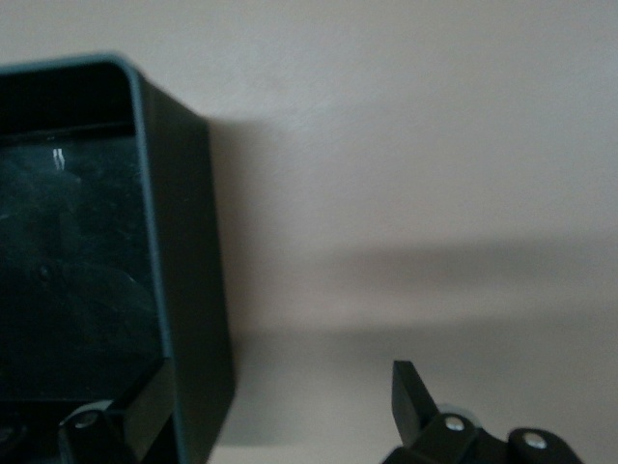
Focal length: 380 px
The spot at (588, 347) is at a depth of 25.5 cm.
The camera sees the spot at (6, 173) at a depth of 29.1 cm.
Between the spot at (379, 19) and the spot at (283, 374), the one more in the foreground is the spot at (379, 19).
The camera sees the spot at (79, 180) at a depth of 28.5 cm.
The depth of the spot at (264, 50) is 26.0 cm.
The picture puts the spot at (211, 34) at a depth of 26.3 cm.
